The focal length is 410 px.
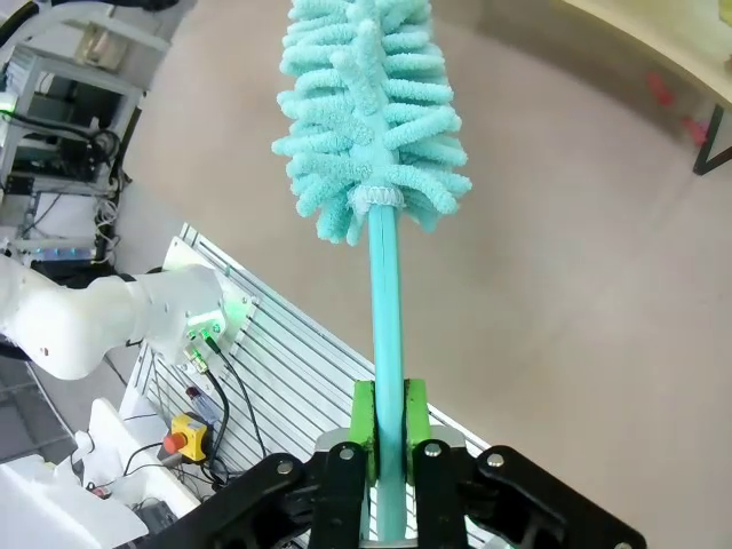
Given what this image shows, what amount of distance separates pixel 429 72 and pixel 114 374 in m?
2.484

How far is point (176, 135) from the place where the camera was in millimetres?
595

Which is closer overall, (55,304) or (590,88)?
(590,88)

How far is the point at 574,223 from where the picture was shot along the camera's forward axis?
0.396 meters

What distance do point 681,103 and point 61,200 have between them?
92.04 inches

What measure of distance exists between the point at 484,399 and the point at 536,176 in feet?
0.839

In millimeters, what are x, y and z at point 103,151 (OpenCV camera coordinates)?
(-1300, -660, 1690)

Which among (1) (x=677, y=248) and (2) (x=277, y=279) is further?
(2) (x=277, y=279)

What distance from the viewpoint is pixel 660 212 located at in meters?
0.357

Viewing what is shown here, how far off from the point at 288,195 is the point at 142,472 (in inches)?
27.02

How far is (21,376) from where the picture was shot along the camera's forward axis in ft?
8.319

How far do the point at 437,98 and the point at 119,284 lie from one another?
0.591 m

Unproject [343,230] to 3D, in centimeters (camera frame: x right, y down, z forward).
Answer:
(-0.8, -2.0, 14.9)

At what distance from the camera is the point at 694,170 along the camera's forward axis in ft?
1.095

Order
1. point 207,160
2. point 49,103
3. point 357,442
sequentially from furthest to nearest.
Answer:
1. point 49,103
2. point 207,160
3. point 357,442

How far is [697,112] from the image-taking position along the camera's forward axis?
12.77 inches

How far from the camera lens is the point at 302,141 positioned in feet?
0.465

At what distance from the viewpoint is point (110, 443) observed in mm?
782

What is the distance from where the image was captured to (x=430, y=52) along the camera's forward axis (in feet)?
0.455

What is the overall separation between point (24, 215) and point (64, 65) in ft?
2.637

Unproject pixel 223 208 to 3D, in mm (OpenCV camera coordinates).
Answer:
(-203, -109, 563)

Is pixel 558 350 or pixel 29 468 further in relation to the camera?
pixel 29 468

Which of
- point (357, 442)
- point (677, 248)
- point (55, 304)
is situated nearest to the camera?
point (357, 442)
